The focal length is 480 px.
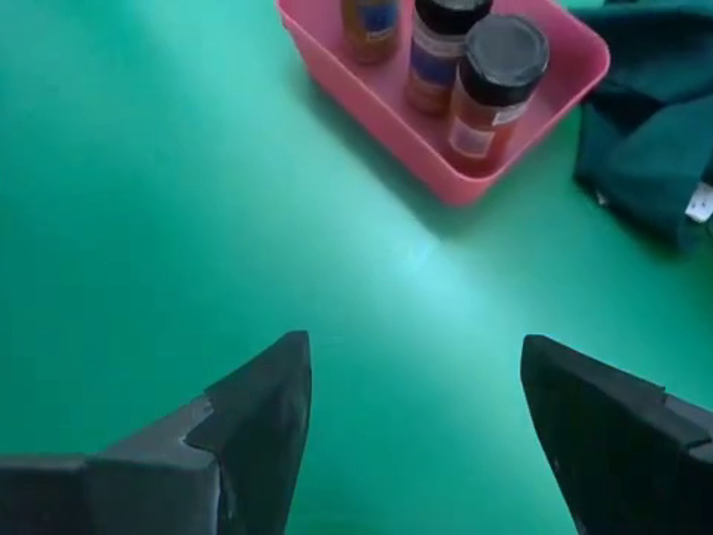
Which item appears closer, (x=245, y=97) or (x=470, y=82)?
(x=470, y=82)

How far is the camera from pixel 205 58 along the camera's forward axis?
0.38 m

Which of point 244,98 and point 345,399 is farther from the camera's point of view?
point 244,98

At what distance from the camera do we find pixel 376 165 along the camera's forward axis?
1.148 feet

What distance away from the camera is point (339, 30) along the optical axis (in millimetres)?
369

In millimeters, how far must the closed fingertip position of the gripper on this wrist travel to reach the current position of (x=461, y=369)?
218

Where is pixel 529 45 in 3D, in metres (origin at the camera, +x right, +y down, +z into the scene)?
(0.089, -0.114, 0.243)

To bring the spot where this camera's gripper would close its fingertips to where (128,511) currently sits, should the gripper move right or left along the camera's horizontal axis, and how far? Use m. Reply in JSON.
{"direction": "left", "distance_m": 0.034}

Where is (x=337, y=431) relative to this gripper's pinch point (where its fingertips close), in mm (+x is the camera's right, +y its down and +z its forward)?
(-26, 87, 201)

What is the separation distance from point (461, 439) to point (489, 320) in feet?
0.26

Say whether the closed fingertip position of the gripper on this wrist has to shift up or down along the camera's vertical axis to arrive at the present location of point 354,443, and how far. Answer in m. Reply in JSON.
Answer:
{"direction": "down", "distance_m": 0.094}

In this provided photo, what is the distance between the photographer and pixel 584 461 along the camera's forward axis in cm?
7.9

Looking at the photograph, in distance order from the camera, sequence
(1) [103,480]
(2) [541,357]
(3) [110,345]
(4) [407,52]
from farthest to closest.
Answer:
(4) [407,52] → (3) [110,345] → (2) [541,357] → (1) [103,480]

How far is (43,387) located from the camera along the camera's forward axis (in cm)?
32.7

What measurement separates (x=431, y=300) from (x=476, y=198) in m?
0.07

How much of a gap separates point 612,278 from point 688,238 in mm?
55

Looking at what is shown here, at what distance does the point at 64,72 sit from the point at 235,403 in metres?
0.41

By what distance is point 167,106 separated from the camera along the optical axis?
14.58 inches

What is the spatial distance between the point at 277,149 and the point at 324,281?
10.6cm

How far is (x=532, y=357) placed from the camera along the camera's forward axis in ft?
0.33

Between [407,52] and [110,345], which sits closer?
[110,345]

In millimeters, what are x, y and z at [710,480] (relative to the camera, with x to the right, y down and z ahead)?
(40, 24, 52)

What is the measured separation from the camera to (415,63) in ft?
1.02

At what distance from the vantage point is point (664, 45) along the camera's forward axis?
0.952 feet

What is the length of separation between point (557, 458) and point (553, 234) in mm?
269

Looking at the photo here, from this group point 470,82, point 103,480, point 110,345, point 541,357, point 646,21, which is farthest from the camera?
point 110,345

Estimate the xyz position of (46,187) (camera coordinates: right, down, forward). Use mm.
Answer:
(-228, -59, 361)
